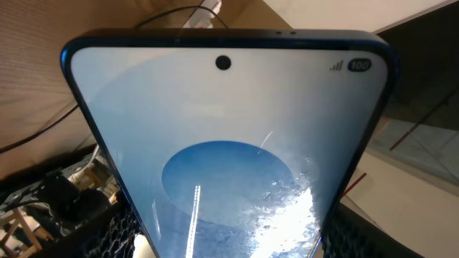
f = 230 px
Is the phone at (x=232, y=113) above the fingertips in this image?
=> Yes.
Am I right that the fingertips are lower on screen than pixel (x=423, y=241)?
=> No.
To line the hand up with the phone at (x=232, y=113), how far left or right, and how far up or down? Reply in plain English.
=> It needs 0.001 m to the right and 0.049 m up.
